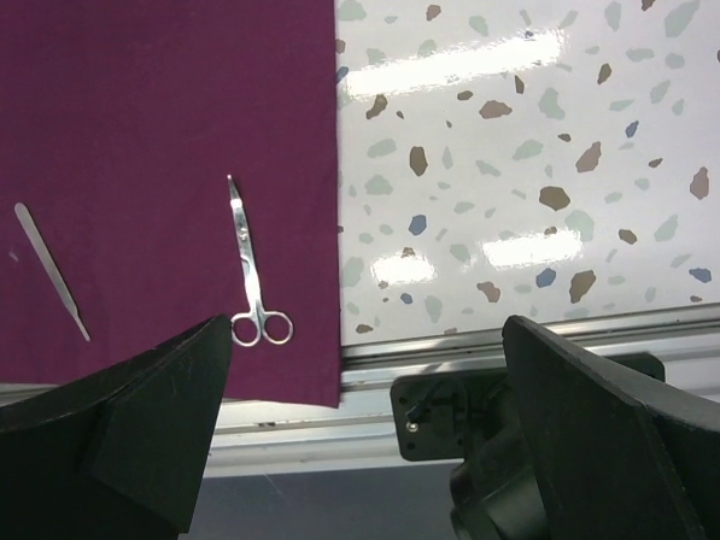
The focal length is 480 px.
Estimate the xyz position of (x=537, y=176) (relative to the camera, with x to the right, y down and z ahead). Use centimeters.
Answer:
(12.3, -6.5, 32.4)

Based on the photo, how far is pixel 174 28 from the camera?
1.109 feet

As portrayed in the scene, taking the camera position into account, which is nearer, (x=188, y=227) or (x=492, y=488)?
(x=492, y=488)

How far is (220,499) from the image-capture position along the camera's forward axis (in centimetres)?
42.8

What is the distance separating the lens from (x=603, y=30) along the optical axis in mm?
297

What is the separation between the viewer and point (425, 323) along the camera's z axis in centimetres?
36.2

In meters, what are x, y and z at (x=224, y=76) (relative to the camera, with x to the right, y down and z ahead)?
(-0.097, -0.139, 0.341)

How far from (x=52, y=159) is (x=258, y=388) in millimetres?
244

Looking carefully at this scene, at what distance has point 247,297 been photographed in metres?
0.38

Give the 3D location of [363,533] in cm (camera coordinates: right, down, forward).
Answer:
(0.3, 23.1, 41.2)

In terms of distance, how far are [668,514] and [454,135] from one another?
290mm

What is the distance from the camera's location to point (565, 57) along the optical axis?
0.999 feet

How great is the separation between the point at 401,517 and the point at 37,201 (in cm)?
39.9

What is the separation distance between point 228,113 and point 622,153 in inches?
10.89

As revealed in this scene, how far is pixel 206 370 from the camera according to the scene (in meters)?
0.13

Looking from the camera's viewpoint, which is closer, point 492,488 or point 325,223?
point 492,488

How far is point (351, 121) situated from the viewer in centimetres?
33.5

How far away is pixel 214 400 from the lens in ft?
0.44

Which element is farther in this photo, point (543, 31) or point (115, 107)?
point (115, 107)

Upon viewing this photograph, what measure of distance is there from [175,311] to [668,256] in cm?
37.5

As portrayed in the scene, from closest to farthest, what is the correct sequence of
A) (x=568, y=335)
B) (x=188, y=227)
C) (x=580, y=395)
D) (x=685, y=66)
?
(x=580, y=395), (x=685, y=66), (x=568, y=335), (x=188, y=227)

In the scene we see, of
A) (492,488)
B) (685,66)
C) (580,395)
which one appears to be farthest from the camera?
(685,66)

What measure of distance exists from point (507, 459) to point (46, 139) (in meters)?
0.40
